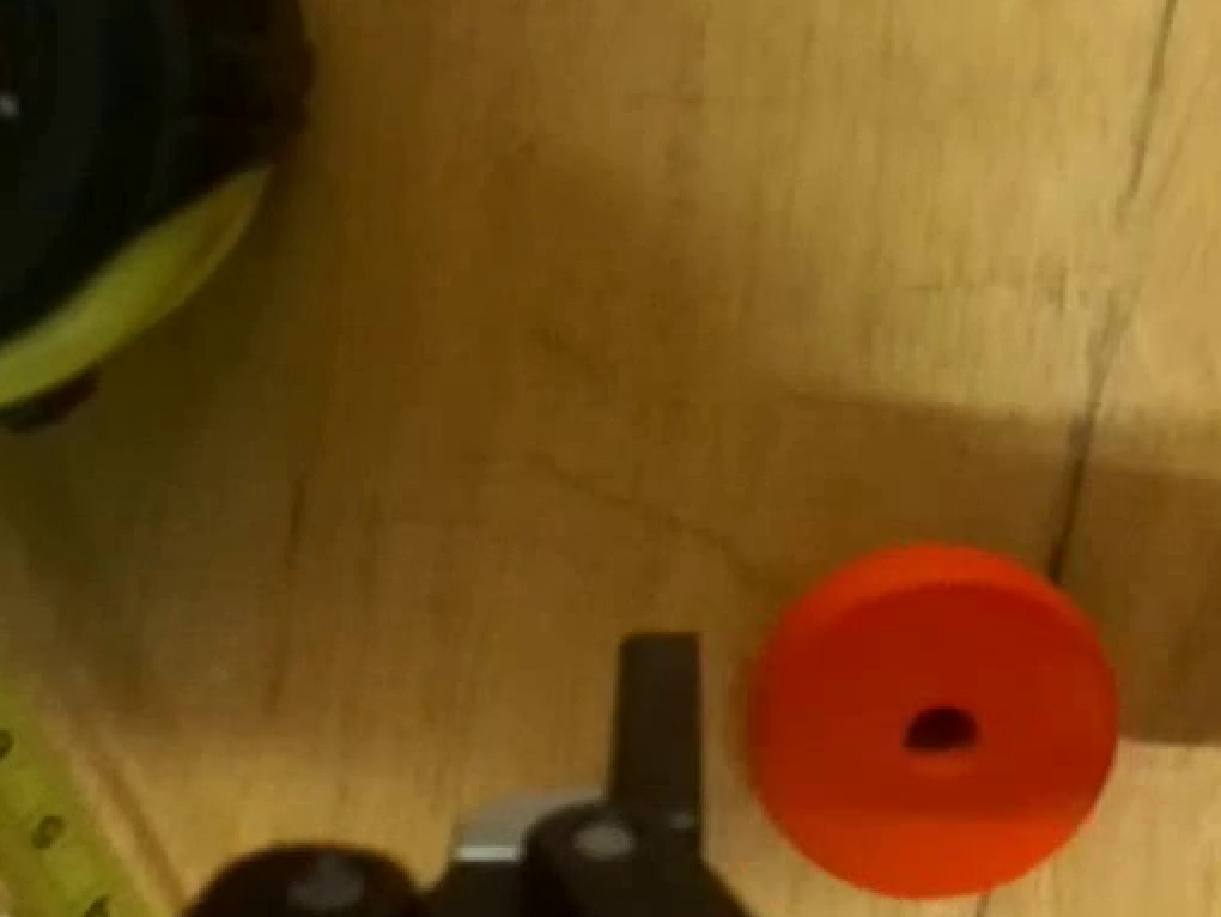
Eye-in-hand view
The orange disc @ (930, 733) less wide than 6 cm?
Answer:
yes
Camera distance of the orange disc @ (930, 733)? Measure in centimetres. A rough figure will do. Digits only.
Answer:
17
